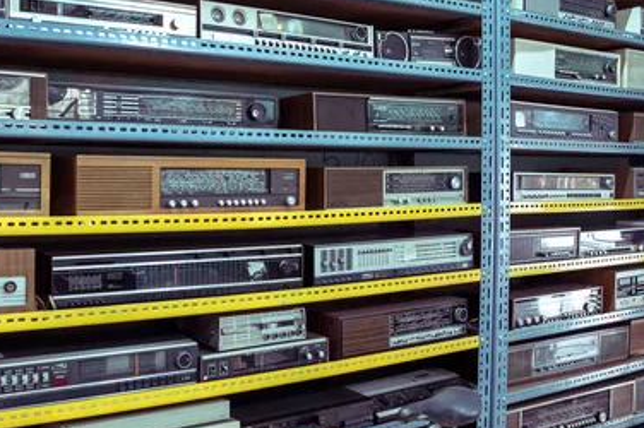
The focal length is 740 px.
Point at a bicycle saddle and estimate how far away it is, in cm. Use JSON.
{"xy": [446, 408], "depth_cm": 215.3}
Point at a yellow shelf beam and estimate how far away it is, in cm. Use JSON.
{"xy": [62, 225], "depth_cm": 188.5}
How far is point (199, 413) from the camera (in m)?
2.127
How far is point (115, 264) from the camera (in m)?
1.994
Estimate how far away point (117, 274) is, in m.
1.995
